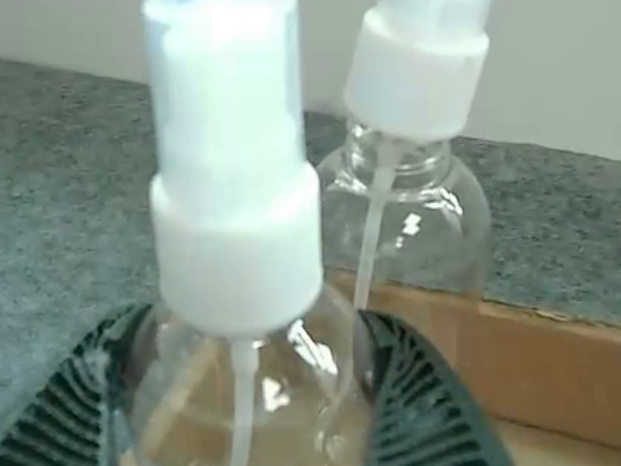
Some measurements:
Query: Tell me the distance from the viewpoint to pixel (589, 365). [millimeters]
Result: The depth is 178 mm.
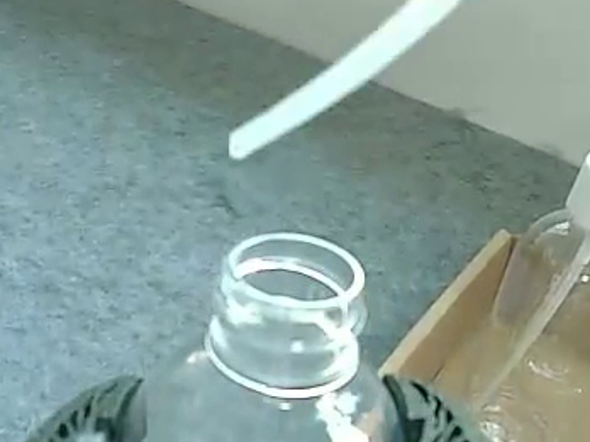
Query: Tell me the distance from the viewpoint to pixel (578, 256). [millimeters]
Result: The depth is 224 mm.
